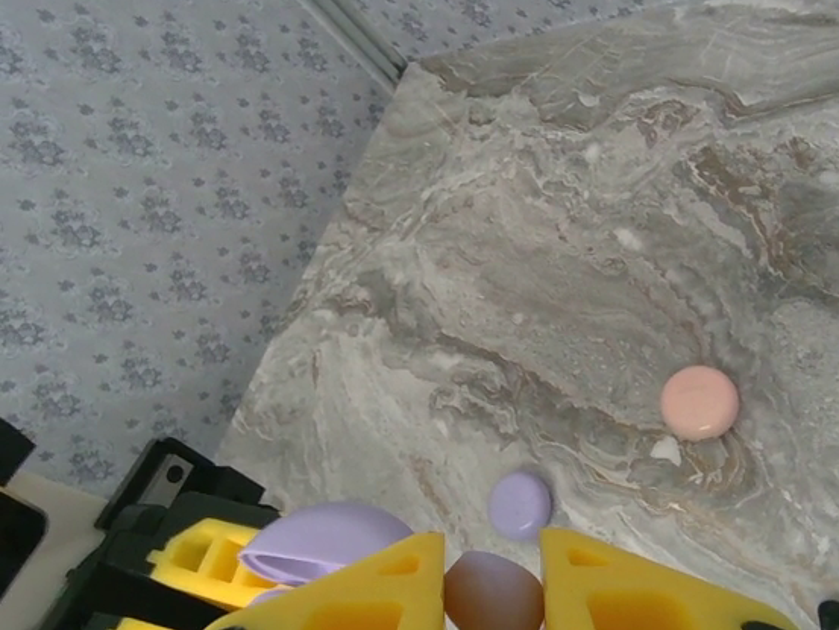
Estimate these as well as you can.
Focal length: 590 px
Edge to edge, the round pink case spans 5 centimeters.
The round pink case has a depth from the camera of 38 centimeters.
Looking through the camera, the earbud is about 9 centimeters away.
